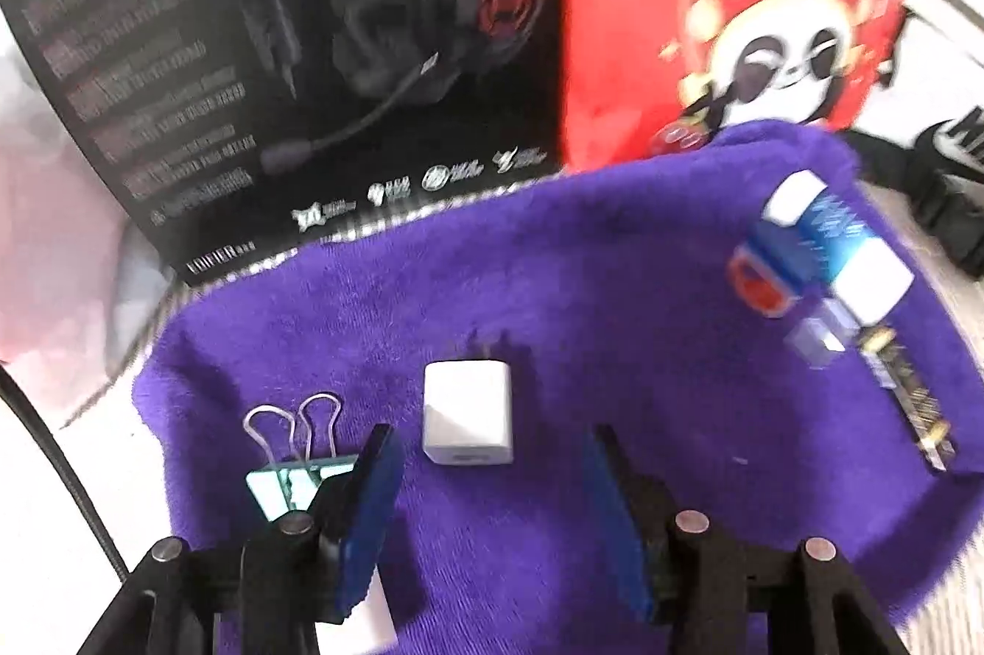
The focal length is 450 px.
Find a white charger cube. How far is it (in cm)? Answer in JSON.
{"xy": [465, 395], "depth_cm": 13.7}
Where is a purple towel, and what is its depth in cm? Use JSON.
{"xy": [592, 282], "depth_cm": 18.1}
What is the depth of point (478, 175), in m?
0.208
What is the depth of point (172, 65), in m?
0.111
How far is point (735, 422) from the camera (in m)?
0.150
